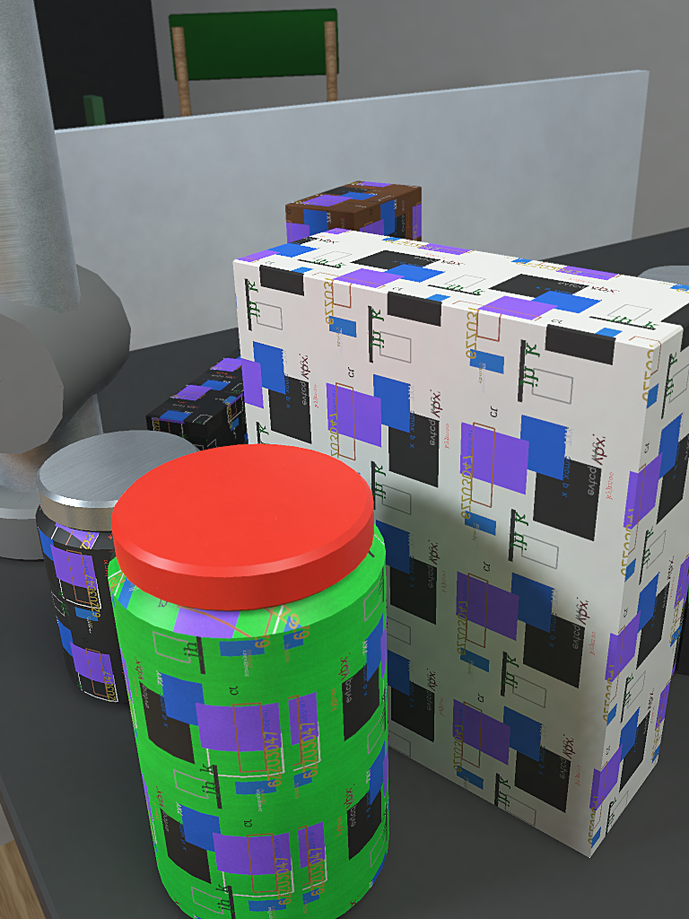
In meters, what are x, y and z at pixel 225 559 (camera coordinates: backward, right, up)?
(-0.262, -0.033, -0.028)

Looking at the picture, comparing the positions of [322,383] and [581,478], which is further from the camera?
[322,383]

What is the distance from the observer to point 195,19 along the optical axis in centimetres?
233.2

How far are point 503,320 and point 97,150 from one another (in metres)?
0.708

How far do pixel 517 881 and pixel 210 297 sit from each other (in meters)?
0.768

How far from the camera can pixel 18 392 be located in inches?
19.82

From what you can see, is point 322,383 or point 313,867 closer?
point 313,867

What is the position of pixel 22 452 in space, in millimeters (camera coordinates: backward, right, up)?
(-521, -178, 4)

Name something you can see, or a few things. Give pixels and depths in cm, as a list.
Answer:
- box (497,497): 31.6 cm

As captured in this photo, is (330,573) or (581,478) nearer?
(330,573)

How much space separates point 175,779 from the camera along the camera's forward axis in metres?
0.297

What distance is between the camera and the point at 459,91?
42.54 inches

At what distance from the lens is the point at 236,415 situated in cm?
66.2

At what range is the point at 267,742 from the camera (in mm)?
281

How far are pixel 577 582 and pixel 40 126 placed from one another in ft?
1.166

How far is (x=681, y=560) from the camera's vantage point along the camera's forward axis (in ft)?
1.112

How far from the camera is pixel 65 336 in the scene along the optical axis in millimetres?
507

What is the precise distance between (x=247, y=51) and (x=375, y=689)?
236.4 cm
